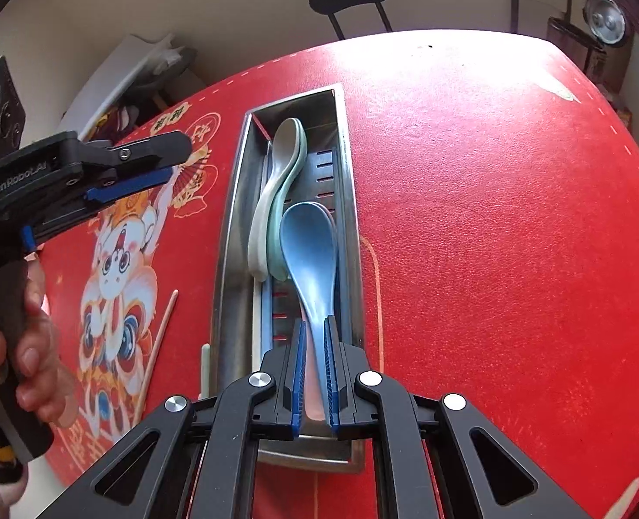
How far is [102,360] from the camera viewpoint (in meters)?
0.240

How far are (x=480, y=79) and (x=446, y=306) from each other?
260 mm

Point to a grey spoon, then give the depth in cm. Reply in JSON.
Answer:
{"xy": [273, 179], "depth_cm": 20.9}

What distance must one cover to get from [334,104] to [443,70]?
0.153m

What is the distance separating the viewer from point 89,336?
0.865 ft

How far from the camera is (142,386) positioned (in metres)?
0.203

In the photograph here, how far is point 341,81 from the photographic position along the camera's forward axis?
26.7cm

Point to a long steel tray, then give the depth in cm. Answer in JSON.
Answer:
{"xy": [229, 218], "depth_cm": 18.4}

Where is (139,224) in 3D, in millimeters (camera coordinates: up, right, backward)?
(46, -234, -292)

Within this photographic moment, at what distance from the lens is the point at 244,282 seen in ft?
0.616

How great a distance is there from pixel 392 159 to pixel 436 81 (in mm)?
131

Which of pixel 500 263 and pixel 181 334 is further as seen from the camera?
pixel 181 334

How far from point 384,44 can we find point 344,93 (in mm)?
135

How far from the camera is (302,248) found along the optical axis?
0.586 feet

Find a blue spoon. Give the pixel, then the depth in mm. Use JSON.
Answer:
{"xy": [311, 245], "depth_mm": 179}

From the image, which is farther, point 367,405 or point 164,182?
point 164,182

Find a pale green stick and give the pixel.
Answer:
(204,366)

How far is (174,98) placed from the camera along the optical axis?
0.913 metres

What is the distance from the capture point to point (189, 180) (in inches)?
11.14

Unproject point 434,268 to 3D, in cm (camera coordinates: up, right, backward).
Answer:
(-0.6, 7.7, -16.9)

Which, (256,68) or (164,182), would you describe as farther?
(256,68)
